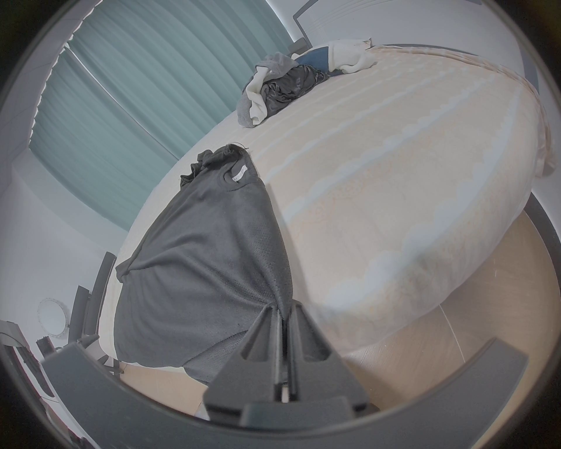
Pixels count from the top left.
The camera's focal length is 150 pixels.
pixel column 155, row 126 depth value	1104 mm.
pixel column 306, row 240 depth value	108 mm.
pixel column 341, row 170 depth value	123 mm.
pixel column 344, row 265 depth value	86 mm.
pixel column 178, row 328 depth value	120 mm.
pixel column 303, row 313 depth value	74 mm.
